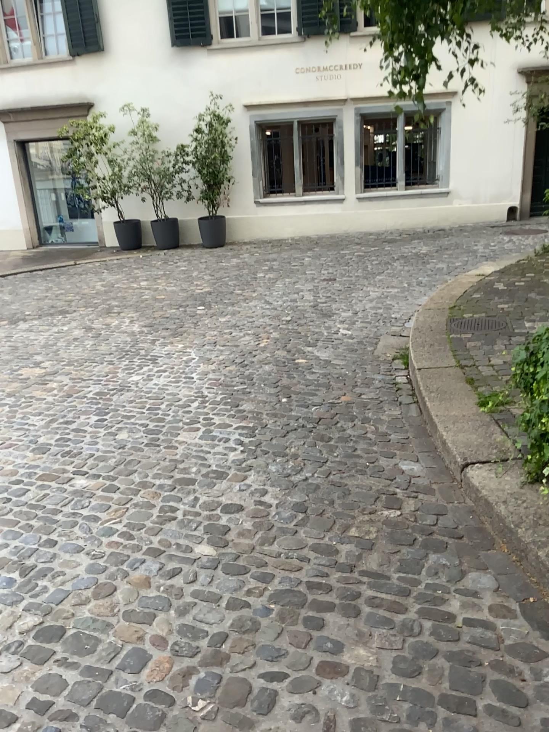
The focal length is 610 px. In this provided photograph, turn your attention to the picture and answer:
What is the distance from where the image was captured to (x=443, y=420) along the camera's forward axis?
129 inches

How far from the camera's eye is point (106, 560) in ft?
8.09

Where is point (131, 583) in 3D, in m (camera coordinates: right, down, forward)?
(-0.54, 0.86, 2.31)

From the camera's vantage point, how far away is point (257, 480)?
3.02 metres

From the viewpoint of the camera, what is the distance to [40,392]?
4578mm

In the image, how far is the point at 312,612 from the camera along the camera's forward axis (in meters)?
2.08

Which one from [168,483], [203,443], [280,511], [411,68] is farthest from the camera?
[203,443]

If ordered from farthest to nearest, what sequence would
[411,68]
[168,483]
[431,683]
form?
[168,483]
[411,68]
[431,683]

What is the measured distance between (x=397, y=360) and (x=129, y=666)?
3269 mm

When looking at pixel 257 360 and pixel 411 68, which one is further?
pixel 257 360

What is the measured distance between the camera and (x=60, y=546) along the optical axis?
2.59 meters

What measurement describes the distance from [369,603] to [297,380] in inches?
94.3

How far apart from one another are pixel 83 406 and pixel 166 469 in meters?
1.28

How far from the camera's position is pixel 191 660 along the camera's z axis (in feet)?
6.31

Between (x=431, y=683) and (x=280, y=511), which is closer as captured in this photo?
(x=431, y=683)

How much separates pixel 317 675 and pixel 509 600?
71cm

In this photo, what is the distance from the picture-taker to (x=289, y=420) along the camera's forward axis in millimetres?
3703

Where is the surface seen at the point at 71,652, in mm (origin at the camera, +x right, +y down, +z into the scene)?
(-667, 972, 2004)

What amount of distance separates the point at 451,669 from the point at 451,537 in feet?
2.23

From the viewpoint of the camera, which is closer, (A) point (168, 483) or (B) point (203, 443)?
(A) point (168, 483)

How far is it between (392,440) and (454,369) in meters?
0.94

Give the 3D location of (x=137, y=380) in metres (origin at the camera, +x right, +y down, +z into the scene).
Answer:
(-1.04, 0.17, 4.64)

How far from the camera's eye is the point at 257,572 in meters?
2.32
